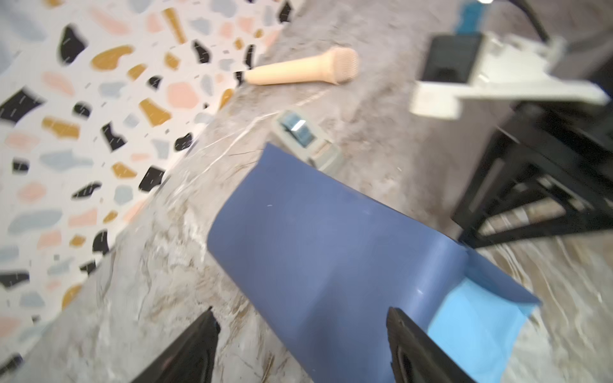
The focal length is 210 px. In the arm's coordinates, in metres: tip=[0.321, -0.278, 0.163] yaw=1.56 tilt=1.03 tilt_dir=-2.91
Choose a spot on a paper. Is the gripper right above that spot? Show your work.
Paper: at (315, 248)
Where the gripper would land: (337, 328)
Error right in the image ≈ -0.014 m
Error up in the image ≈ 0.056 m
Image right, in the arm's axes = (cos(yaw), sin(yaw)) = (cos(1.56), sin(1.56)) = (0.011, 1.000)
Image up, in the arm's axes = (-sin(yaw), cos(yaw)) = (-1.000, 0.011)
Move = error right · image right + error up · image up = -0.014 · (0.011, 1.000) + 0.056 · (-1.000, 0.011) = (-0.056, -0.013) m
Target = tip + move = (0.321, -0.278) + (-0.056, -0.013) = (0.265, -0.291) m
Length of the move = √((-0.056)² + (-0.013)²) = 0.057 m
Lined up (within 0.02 m)? 0.057 ≥ 0.02, so no
